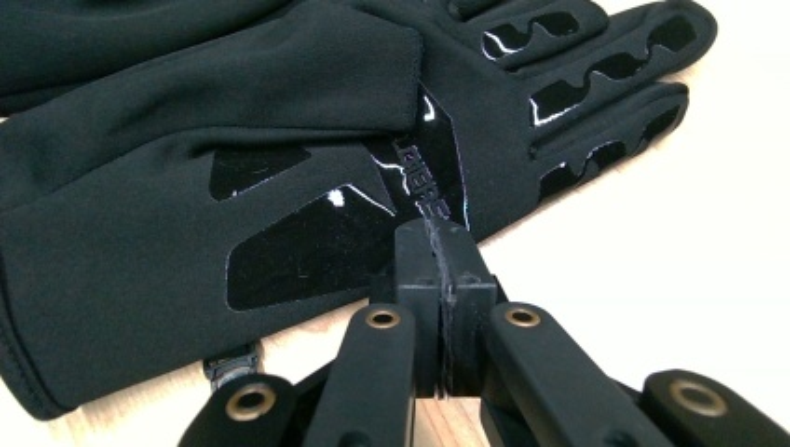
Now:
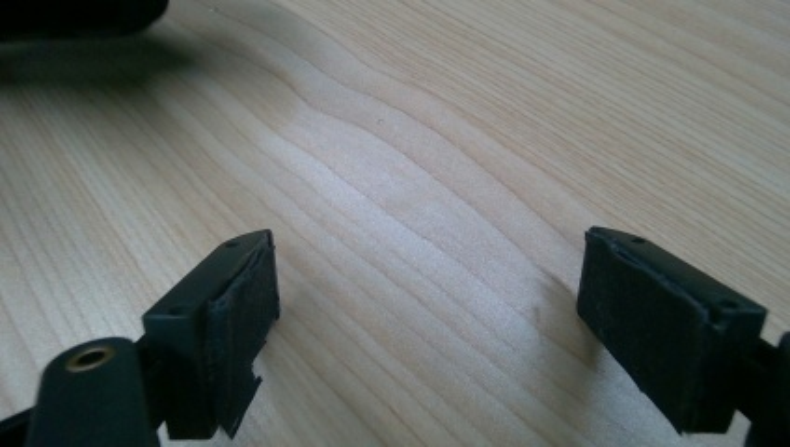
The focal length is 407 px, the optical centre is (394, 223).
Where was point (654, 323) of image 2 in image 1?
on the gripper
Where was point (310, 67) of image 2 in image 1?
out of view
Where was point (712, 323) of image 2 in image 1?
on the gripper
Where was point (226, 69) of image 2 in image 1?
out of view
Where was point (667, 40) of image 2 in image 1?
out of view
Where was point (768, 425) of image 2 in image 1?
on the gripper
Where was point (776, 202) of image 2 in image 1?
out of view
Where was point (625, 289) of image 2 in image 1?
on the gripper
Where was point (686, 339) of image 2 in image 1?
on the gripper
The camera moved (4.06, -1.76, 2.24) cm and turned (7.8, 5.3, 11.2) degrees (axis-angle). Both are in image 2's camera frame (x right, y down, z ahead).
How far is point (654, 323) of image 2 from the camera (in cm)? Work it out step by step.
Match in image 1: it moves with the camera, so can't triangulate
Depth by eye ≈ 6.7 cm
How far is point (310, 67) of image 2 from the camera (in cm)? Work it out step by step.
Match in image 1: out of view, so can't triangulate
Depth by eye ≈ 14.6 cm
